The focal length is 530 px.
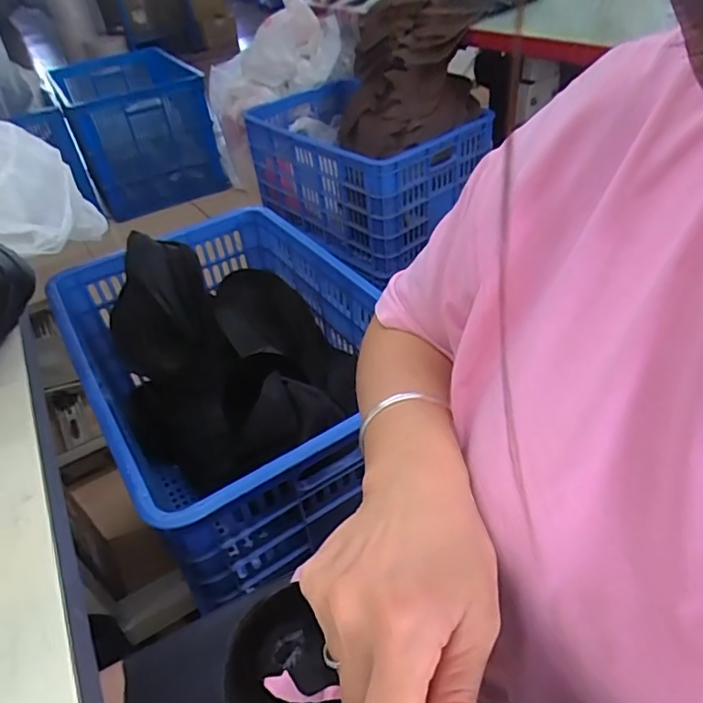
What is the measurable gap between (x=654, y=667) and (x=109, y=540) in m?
1.24

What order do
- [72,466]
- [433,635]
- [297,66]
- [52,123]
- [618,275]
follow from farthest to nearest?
[52,123]
[297,66]
[72,466]
[618,275]
[433,635]

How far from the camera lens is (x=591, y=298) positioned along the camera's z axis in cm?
22.9

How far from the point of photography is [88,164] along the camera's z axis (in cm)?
233.2

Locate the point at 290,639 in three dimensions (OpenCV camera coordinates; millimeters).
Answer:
(-39, 186, 341)

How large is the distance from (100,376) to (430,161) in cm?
82.3

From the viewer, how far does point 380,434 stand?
29.5 centimetres

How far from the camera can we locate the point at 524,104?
128.8 cm

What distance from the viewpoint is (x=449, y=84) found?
1.25 meters

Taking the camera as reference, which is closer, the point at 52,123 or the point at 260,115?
the point at 260,115

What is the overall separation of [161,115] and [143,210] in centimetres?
49.3

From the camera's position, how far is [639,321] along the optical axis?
0.21 metres

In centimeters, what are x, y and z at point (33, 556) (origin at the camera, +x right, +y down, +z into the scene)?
(-19.1, 12.3, 31.8)

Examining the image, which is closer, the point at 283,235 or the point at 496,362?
the point at 496,362

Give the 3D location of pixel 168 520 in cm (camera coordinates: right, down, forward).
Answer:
(-18.1, 16.8, 52.5)

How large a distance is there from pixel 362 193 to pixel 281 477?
81.4 cm

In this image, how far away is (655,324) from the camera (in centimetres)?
20.5

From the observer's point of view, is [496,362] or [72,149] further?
[72,149]

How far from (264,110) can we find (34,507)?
141.0 centimetres

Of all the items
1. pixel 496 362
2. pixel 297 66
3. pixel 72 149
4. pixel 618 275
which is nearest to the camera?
pixel 618 275

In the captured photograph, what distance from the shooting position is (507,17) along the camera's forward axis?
49.06 inches

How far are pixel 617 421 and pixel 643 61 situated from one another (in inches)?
6.07

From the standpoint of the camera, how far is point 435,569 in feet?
0.66
